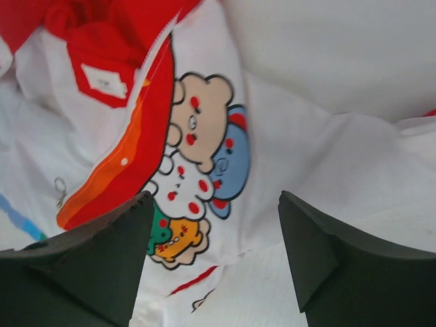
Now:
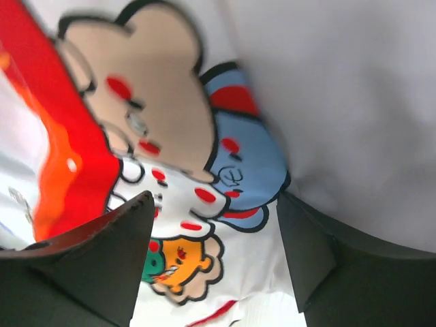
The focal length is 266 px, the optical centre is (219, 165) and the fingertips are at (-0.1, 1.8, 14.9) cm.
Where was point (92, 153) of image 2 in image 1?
[148, 149]
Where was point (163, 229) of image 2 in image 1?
[175, 210]
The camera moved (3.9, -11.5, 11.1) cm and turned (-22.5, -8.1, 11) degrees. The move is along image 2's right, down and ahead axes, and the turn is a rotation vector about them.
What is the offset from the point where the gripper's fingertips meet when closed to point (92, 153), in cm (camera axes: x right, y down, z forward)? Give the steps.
Match in image 1: (148, 149)
Lens distortion: small
Corrected for the turn = (148, 149) rotated by (22.5, 8.1, -11) degrees = (170, 50)
Parallax in y = 50 - 153 = -103 px
Pixels from centre = 50 - 165 = -115 px
Depth = (focal length × move down - pixels from centre × move ahead) / parallax = (266 × (-11.5) - (-115) × 11.1) / (-103) = (-3059 - (-1276.5)) / (-103) = -1782.5 / (-103) = 17.3 cm
Right of the camera = (x - centre x) × depth / focal length = (92 - 219) × 17.3 / 266 = -8.3 cm
Down from the camera = (y - centre y) × depth / focal length = (153 - 165) × 17.3 / 266 = -0.8 cm
From the fingertips = (right, down, depth) - fingertips = (-8.3, -0.8, 17.3) - (-0.1, 1.8, 14.9) = (-8.2, -2.6, 2.4) cm
Between the fingers? no
